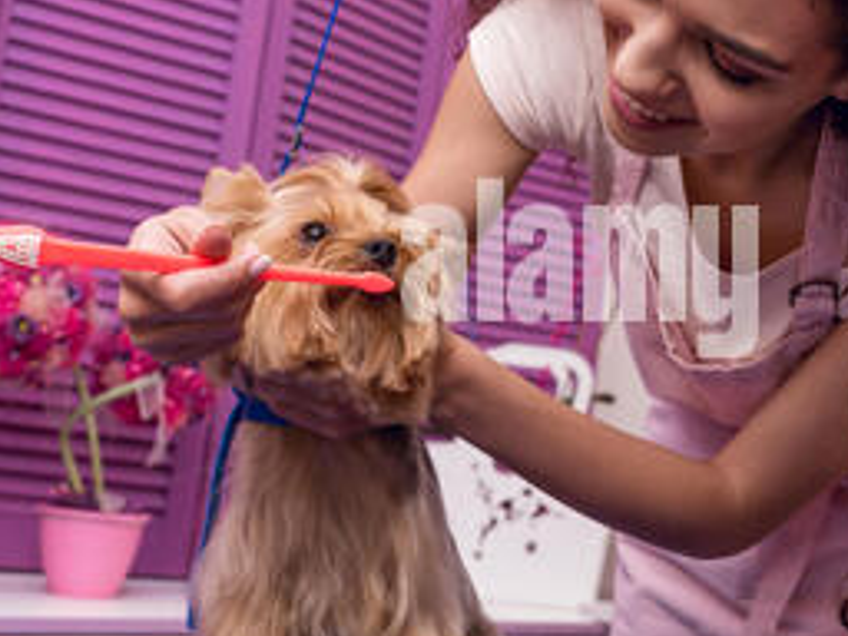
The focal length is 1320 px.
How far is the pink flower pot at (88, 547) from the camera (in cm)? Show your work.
Endpoints: (39, 521), (149, 521)
Physical size ≈ 18.8 cm
Apparent size = 149 - 39 = 110 px
Depth = focal length × physical size / apparent size = 1320 × 18.8 / 110 = 225.6 cm
